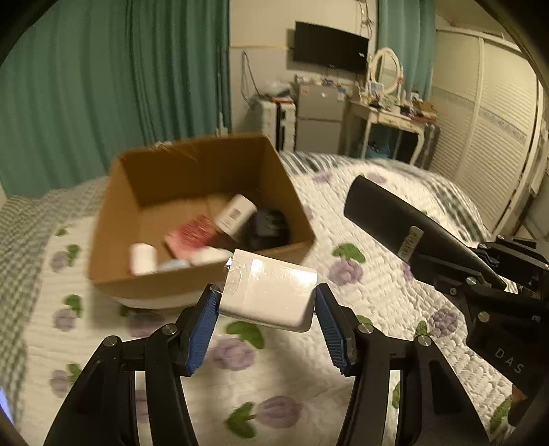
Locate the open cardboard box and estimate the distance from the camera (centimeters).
column 205, row 274, 17 cm
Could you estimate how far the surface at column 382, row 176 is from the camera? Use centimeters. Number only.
39
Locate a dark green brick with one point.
not visible
